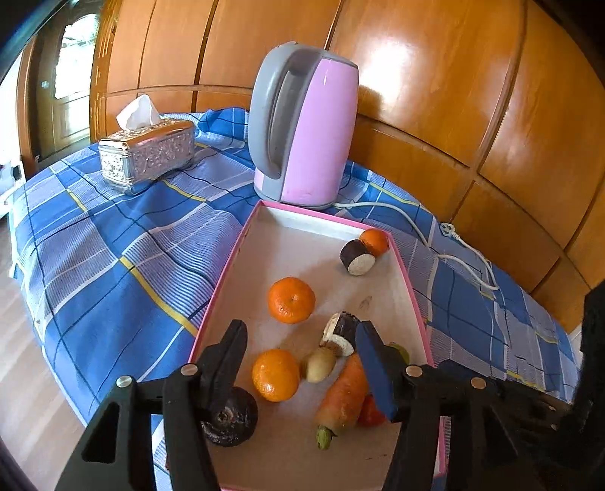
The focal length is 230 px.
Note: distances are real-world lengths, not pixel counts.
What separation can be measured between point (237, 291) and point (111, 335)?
127 mm

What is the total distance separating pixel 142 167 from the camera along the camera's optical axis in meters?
0.291

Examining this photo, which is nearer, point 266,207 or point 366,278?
point 366,278

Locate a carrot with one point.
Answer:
[345,397]

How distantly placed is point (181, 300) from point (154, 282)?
0.039 meters

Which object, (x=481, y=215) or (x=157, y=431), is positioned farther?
(x=481, y=215)

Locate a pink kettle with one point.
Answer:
[304,124]

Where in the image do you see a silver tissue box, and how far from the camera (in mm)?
(147, 154), 287 mm

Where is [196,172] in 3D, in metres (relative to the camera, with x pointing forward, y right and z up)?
(0.383, -0.196, 0.172)

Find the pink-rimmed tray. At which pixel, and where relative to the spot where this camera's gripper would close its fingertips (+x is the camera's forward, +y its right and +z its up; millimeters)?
(221, 281), offset (53, -65, 20)

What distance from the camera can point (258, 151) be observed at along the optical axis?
0.809 ft

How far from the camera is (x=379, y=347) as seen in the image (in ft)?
0.302

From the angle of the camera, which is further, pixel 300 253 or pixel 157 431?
pixel 300 253

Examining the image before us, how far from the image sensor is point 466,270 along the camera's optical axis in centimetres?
34.1

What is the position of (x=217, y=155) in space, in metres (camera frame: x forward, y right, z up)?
(0.438, -0.177, 0.231)

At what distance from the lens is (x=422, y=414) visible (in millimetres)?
52

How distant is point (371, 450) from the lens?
12.7 cm

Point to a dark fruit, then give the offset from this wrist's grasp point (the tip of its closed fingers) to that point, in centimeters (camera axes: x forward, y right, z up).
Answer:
(228, 416), offset (-1.6, -4.3, -5.8)

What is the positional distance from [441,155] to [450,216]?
14.4 centimetres

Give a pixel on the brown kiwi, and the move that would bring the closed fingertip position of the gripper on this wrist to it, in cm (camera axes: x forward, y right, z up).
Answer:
[320, 364], offset (2.4, 1.5, -3.8)

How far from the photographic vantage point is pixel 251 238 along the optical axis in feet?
0.855

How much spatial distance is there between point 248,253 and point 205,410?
0.638ft

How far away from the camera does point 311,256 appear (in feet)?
0.897
